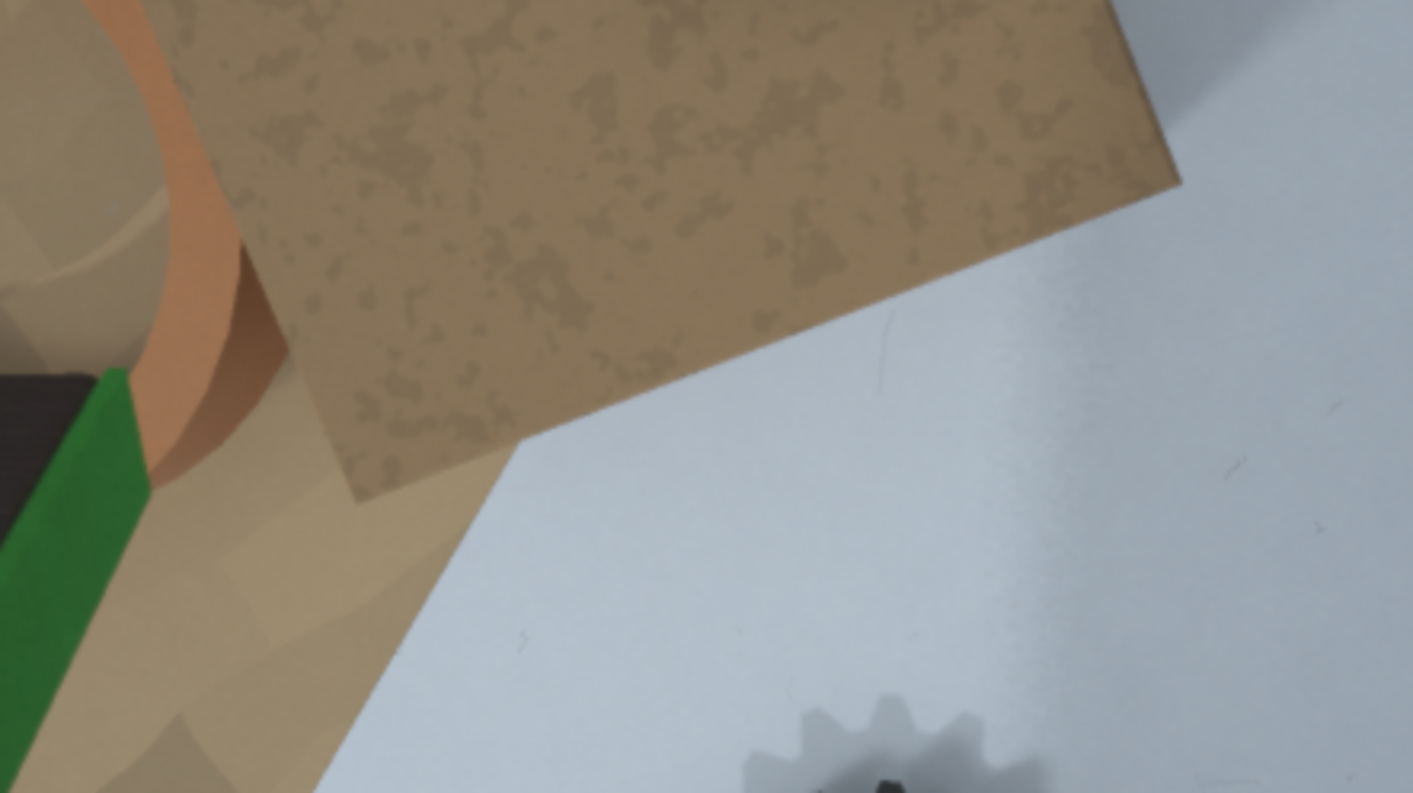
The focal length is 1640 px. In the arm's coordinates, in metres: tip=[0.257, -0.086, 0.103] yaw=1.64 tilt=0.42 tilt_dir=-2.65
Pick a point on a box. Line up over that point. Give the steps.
Box: pixel (583, 7)
Where the gripper would land: (897, 271)
Offset right in the picture ≈ -0.030 m
Offset up in the picture ≈ 0.033 m
Picture right, in the arm's axes = (cos(yaw), sin(yaw)) = (cos(1.64), sin(1.64)) = (-0.069, 0.998)
Picture up, in the arm's axes = (-sin(yaw), cos(yaw)) = (-0.998, -0.069)
Move = offset right × picture right + offset up × picture up = -0.030 × (-0.069, 0.998) + 0.033 × (-0.998, -0.069) = (-0.031, -0.032) m
Target = tip + move = (0.257, -0.086) + (-0.031, -0.032) = (0.226, -0.118) m
Distance to move = √((-0.031)² + (-0.032)²) = 0.045 m
Lined up already (within 0.02 m)? 0.045 ≥ 0.02, so no
